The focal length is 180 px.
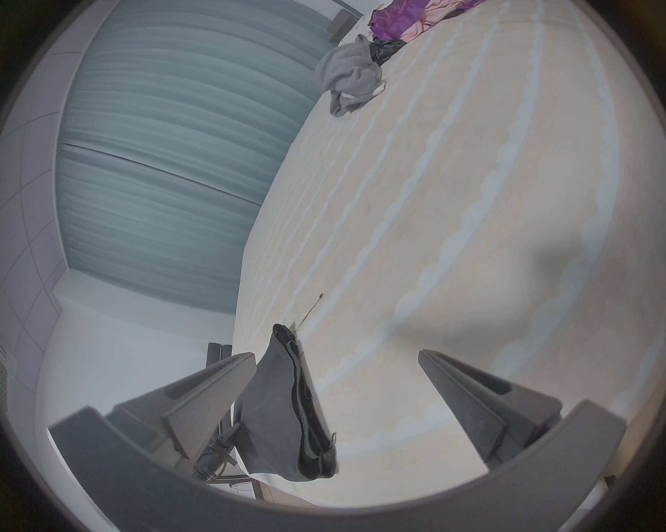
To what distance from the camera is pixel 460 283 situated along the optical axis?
103 millimetres

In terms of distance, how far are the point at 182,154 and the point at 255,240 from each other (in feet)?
3.455

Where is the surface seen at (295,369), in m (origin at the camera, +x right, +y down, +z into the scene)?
(-0.050, 0.136, 0.216)

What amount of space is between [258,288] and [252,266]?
0.270m

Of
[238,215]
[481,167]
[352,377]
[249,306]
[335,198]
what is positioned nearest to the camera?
[481,167]

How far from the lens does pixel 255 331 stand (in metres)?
0.476

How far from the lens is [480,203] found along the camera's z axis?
0.329 feet

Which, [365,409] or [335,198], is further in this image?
[335,198]

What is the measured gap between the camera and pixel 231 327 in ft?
7.025

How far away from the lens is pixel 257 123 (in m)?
1.076

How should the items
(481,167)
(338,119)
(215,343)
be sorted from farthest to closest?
1. (215,343)
2. (338,119)
3. (481,167)

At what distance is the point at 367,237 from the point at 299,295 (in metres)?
0.158

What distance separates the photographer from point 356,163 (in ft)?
0.834

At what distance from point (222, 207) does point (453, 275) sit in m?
1.755

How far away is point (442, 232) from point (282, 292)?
1.043 feet

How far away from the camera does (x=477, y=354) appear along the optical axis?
0.266 feet

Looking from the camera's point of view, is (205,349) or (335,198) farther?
(205,349)

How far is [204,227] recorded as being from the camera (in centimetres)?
145.2

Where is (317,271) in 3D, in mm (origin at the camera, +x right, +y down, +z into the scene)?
(-23, 7, 264)

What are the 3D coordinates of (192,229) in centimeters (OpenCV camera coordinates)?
(-133.4, -35.0, 142.1)

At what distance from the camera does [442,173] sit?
131 mm

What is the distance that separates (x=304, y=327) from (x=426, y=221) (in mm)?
207

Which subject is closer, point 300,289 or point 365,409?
point 365,409
